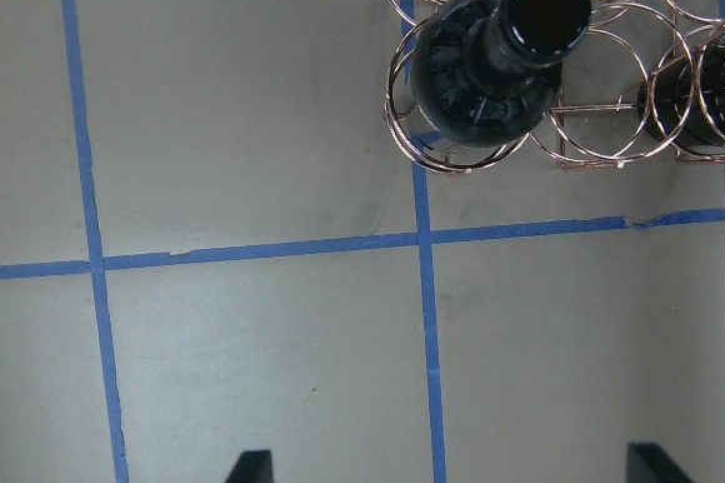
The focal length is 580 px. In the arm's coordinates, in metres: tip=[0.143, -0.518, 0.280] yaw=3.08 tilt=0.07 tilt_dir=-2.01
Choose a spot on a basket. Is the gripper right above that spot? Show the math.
Basket: pixel (600, 133)
Going straight down, the gripper lands at: (411, 310)
Offset right in the picture ≈ 0.144 m
Offset up in the picture ≈ 0.132 m
Picture right, in the arm's axes = (cos(yaw), sin(yaw)) = (cos(3.08), sin(3.08)) = (-0.998, 0.062)
Picture up, in the arm's axes = (-sin(yaw), cos(yaw)) = (-0.062, -0.998)
Move = offset right · picture right + offset up · picture up = 0.144 · (-0.998, 0.062) + 0.132 · (-0.062, -0.998) = (-0.152, -0.123) m
Goal = tip + move = (0.143, -0.518) + (-0.152, -0.123) = (-0.009, -0.641) m
Distance to move = √((-0.152)² + (-0.123)²) = 0.196 m
Lined up (within 0.02 m)? 0.196 ≥ 0.02, so no
